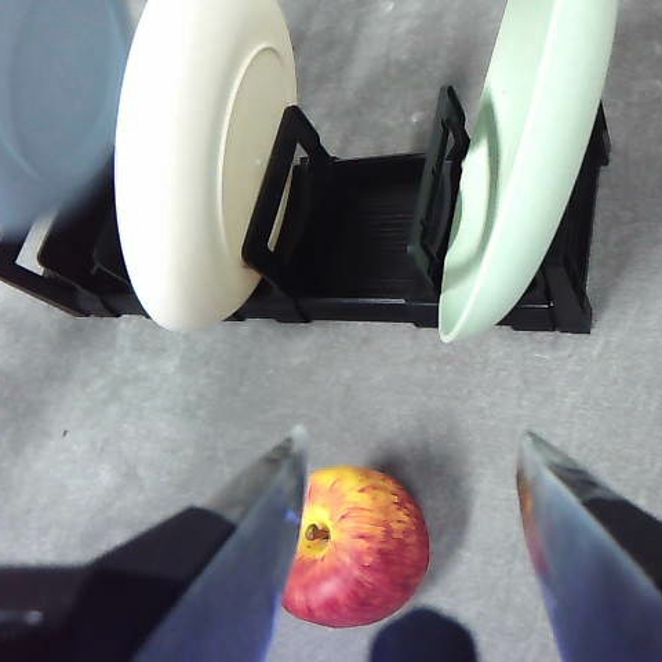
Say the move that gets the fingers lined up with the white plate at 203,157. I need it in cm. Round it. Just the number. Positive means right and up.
(-9, 4)
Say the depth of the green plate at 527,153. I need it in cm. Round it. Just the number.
20
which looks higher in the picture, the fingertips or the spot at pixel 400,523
the fingertips
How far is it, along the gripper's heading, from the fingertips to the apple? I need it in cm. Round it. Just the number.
10
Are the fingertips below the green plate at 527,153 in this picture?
yes
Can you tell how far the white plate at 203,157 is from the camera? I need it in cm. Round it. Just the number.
27
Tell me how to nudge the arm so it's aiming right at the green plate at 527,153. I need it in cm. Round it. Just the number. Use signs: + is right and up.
(4, 5)
